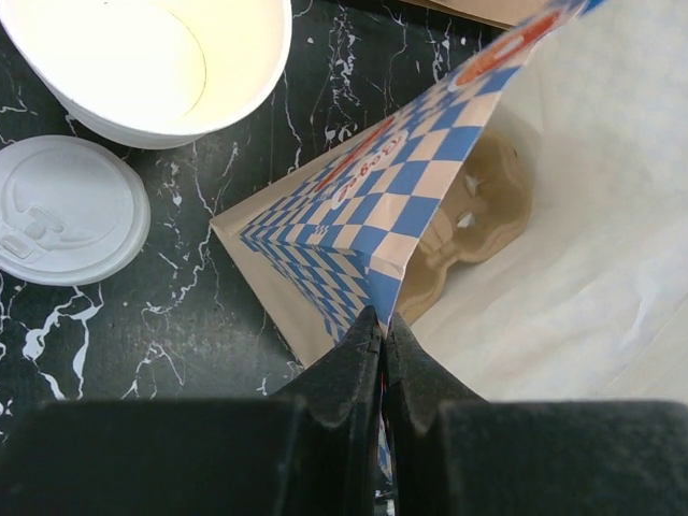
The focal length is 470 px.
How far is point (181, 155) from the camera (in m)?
0.332
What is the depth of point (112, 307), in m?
0.322
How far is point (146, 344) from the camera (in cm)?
33.6
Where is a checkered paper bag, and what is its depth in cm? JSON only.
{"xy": [684, 99], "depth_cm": 28.5}
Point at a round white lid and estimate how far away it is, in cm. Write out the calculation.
Location: (57, 198)
Edge pixels: (58, 135), (58, 285)
Size in the image = 285 - 135 = 150 px
Actual size ≈ 8.8 cm
Distance from the camera = focal length * actual size / size in the image = 470 * 8.8 / 150 = 27.6 cm
